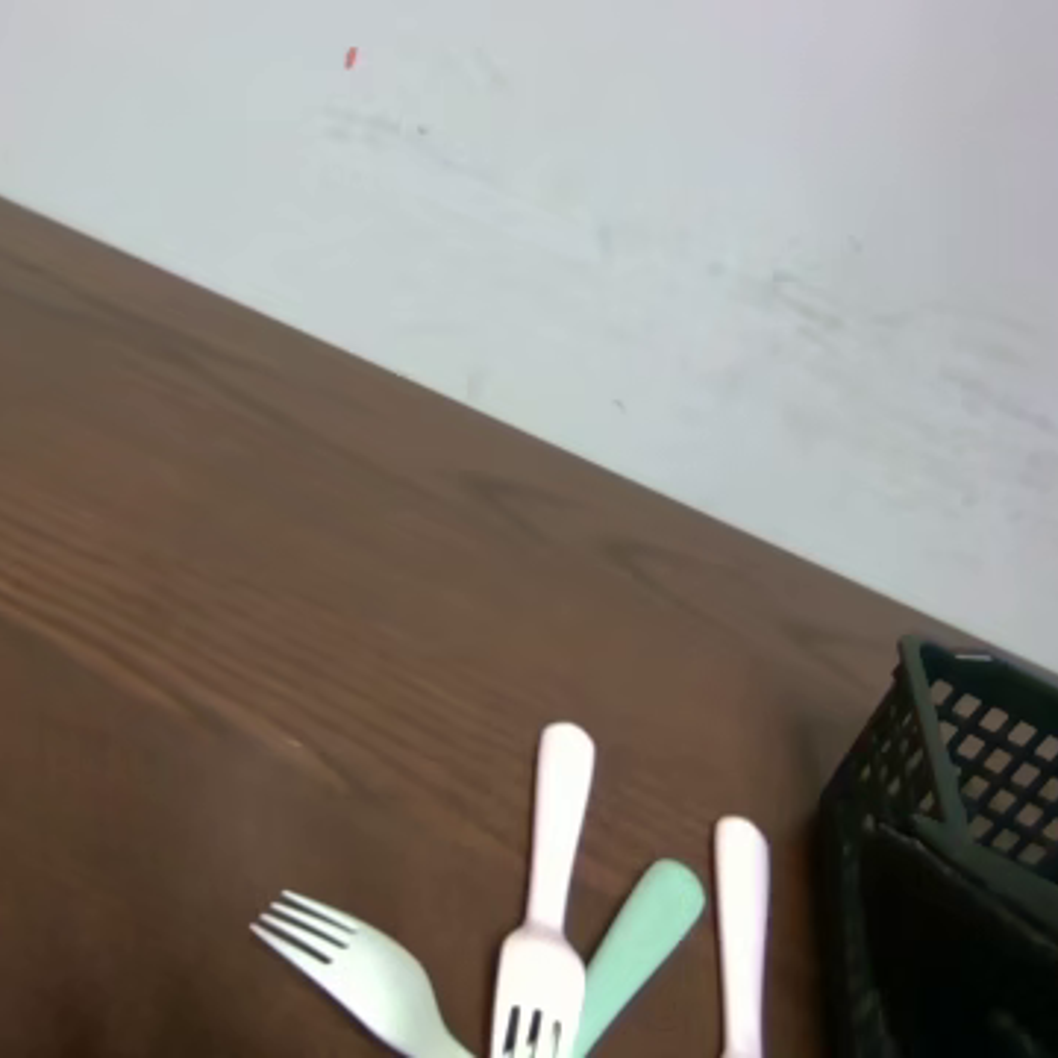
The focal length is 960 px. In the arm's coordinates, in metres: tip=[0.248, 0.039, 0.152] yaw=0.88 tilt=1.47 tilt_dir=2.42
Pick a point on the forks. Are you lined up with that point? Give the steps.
Forks: pixel (551, 880)
Spot straight below the gripper: below the picture
Gap right in the picture ≈ 0.120 m
Gap up in the picture ≈ 0.155 m
Picture right, in the arm's axes = (cos(yaw), sin(yaw)) = (cos(0.88), sin(0.88)) = (0.637, 0.771)
Picture up, in the arm's axes = (-sin(yaw), cos(yaw)) = (-0.771, 0.637)
Move = gap right × picture right + gap up × picture up = 0.120 × (0.637, 0.771) + 0.155 × (-0.771, 0.637) = (-0.043, 0.191) m
Target = tip + move = (0.248, 0.039) + (-0.043, 0.191) = (0.205, 0.230) m
Length of the move = √((-0.043)² + 0.191²) = 0.196 m
Lined up (within 0.02 m)? 0.196 ≥ 0.02, so no
